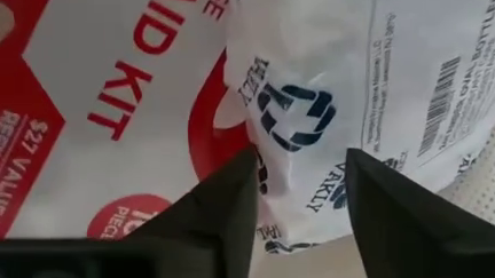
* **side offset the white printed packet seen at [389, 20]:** right: 2 cm
